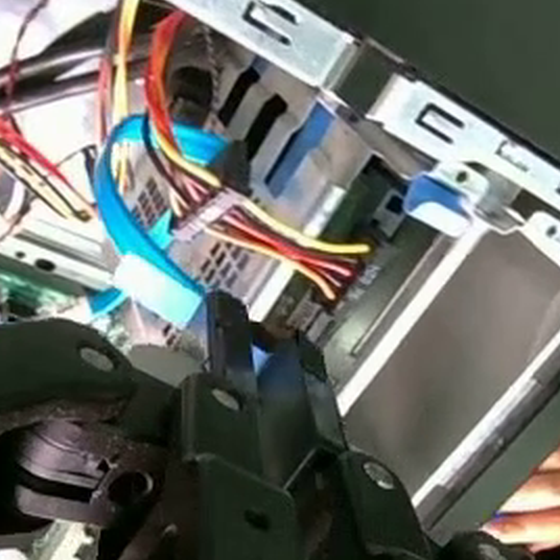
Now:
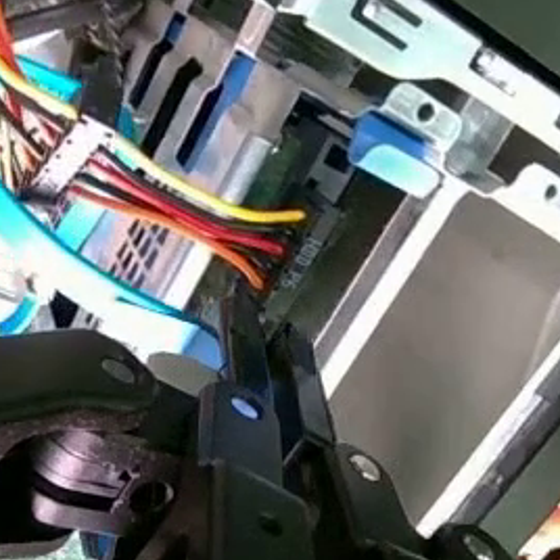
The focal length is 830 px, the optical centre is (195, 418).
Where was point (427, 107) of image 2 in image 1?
[463, 173]
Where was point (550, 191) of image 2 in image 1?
[551, 230]
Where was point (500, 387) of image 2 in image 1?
[505, 368]
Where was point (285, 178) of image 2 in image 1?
[354, 214]
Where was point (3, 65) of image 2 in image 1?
[167, 143]
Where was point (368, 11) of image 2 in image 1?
[427, 119]
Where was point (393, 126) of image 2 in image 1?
[438, 185]
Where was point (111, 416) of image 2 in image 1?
moved
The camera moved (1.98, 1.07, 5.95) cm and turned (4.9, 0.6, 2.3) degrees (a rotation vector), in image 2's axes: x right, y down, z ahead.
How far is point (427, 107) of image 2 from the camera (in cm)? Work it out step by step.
Match in image 1: (463, 173)
Lens distortion: small
With the camera's turn undone = (463, 173) rotated by (-4.9, -0.6, -2.3) degrees = (439, 239)
Shift in y = 239 - 107 = 132 px
Pixels from centre = 239 - 418 = -179 px
Depth = (focal length * move down - pixels from centre * move ahead) / shift = (830 * 1.07 - (-179) * 5.95) / 132 = (888.1 - (-1065.05)) / 132 = 1953.15 / 132 = 14.8 cm
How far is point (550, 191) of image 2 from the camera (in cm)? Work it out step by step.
Match in image 1: (551, 230)
Lens distortion: small
With the camera's turn undone = (551, 230) rotated by (-4.9, -0.6, -2.3) degrees = (529, 290)
Shift in y = 290 - 191 = 99 px
Pixels from centre = 290 - 418 = -128 px
Depth = (focal length * move down - pixels from centre * move ahead) / shift = (830 * 1.07 - (-128) * 5.95) / 99 = (888.1 - (-761.6)) / 99 = 1649.7 / 99 = 16.7 cm
